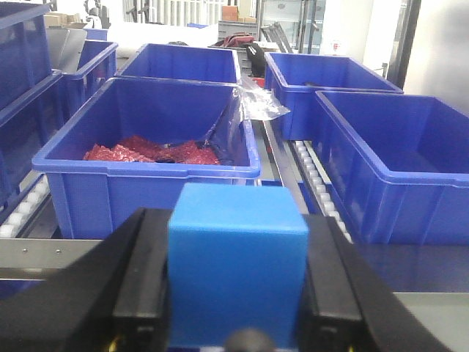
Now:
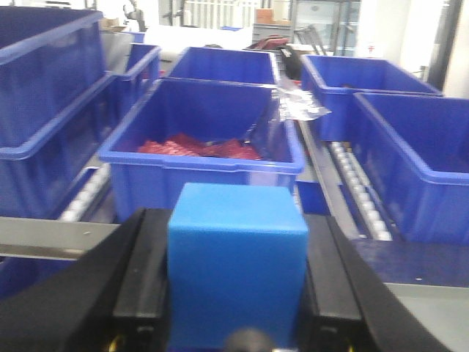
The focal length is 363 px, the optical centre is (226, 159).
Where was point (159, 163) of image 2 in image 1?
[102, 170]
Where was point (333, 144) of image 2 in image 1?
[296, 143]
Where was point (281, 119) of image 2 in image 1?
[241, 119]
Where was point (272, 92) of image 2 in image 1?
[233, 90]
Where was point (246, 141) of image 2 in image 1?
[205, 142]
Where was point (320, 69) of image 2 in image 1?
[282, 67]
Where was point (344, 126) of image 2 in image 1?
[306, 125]
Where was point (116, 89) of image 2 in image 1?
[65, 90]
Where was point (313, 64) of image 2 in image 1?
[275, 62]
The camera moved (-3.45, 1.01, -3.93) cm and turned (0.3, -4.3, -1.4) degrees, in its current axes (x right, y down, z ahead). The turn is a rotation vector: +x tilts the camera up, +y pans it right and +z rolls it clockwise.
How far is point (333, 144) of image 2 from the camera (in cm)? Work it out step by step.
Same point in image 1: (296, 143)
Lens distortion: small
With the camera's turn undone = (296, 143) rotated by (-0.3, 4.3, 1.4) degrees = (325, 147)
Parallax in x = 325 - 333 = -8 px, too small to triangulate
Depth by eye ≈ 109.6 cm
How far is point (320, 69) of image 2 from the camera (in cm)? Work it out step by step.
Same point in image 1: (282, 67)
Lens distortion: small
With the camera's turn undone = (282, 67) rotated by (-0.3, 4.3, 1.4) degrees = (312, 69)
Parallax in x = 312 - 320 = -8 px, too small to triangulate
Depth by eye ≈ 141.1 cm
